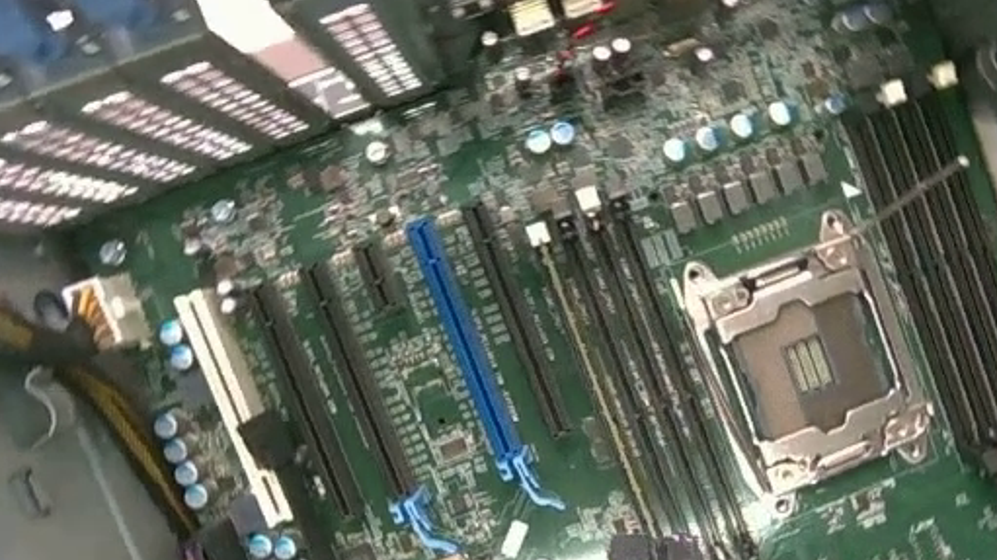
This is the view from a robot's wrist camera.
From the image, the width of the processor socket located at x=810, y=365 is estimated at 0.075 metres.
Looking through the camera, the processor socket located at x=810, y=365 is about 0.291 metres away.
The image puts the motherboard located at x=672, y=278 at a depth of 0.287 metres.
